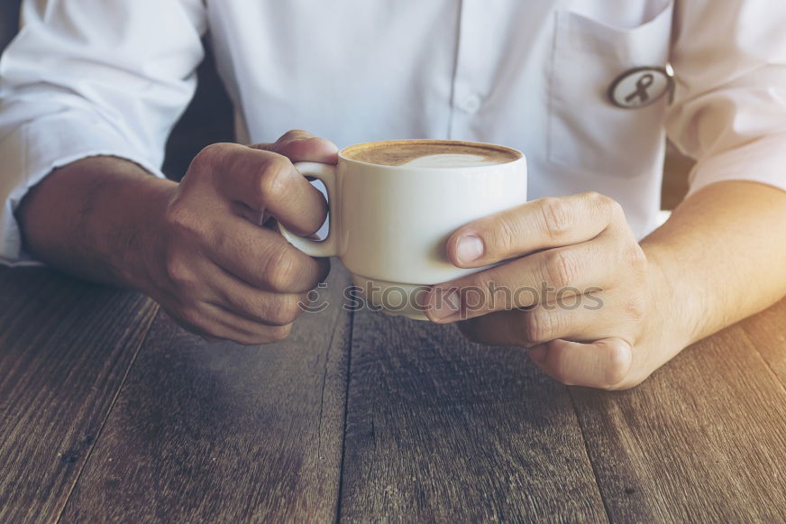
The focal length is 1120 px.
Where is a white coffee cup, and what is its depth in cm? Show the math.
Pixel: (408, 212)
Opposite edges: (311, 255), (522, 154)
Size in the image = √((522 - 311)² + (255 - 154)²) = 234 px
Real size ≈ 10.8 cm
Distance from the camera = focal length · real size / size in the image = 1120 · 10.8 / 234 = 51.7 cm
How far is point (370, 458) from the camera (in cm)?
53.7
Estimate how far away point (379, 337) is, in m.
0.66
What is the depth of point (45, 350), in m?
0.64
